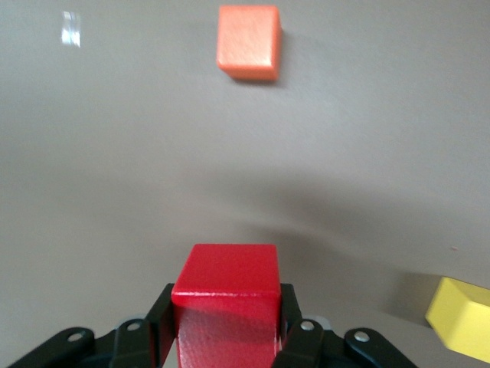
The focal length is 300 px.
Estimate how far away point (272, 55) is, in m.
0.246
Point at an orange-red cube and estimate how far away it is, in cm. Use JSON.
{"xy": [249, 28], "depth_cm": 24.4}
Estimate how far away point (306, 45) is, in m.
0.284
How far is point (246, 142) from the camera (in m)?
0.311
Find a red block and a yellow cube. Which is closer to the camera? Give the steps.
Red block: at (227, 289), depth ≈ 13.3 cm
Yellow cube: at (458, 313), depth ≈ 25.9 cm
Compare the depths: 13.3 < 25.9
Closer to the camera: red block
